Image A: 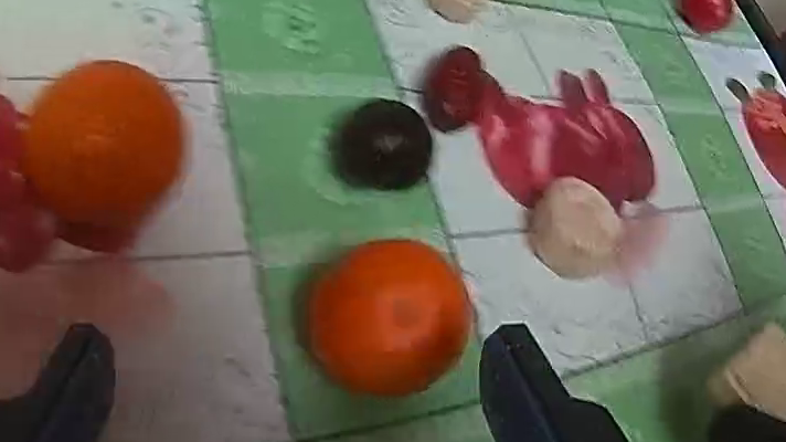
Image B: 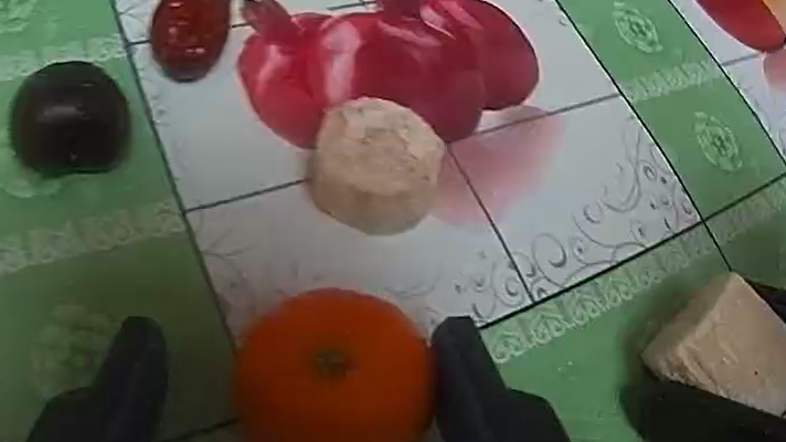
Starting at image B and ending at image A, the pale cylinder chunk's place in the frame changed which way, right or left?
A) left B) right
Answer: B) right
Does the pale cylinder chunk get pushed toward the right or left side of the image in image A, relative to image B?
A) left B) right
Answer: B) right
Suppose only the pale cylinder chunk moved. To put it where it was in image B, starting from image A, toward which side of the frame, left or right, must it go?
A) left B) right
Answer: A) left
